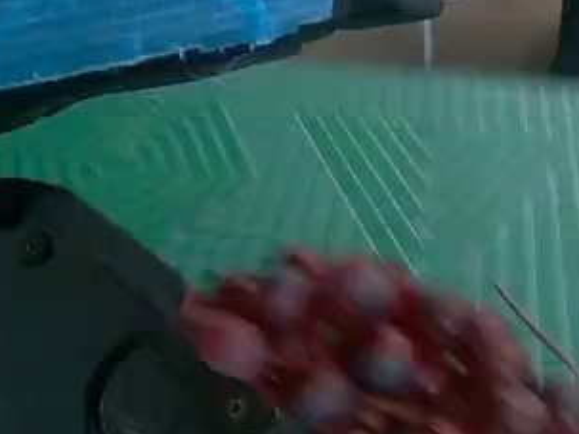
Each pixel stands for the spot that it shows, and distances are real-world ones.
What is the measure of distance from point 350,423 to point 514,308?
0.385 feet

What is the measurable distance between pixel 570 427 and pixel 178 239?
16.1cm

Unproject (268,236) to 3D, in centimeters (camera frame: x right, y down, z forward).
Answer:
(-0.7, 0.7, 28.2)

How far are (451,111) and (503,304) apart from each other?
12.6cm

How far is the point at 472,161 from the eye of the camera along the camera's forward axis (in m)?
0.32

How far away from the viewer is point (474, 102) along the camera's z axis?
360mm

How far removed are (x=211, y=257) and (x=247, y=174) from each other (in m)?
0.05

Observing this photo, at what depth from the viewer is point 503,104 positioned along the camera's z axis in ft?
1.18

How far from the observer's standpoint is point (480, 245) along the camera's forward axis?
278 mm

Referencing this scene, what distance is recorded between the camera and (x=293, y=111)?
35.1 centimetres

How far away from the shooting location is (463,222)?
0.945 feet

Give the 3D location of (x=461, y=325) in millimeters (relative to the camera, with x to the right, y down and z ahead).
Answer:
(39, 25, 170)

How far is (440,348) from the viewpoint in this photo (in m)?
0.17

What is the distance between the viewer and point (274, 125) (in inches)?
13.45

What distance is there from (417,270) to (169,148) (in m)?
0.12

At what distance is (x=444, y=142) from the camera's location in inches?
13.08

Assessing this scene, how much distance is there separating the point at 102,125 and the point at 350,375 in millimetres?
219

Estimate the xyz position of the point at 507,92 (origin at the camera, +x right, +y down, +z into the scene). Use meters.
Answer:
(0.109, -0.062, 0.367)
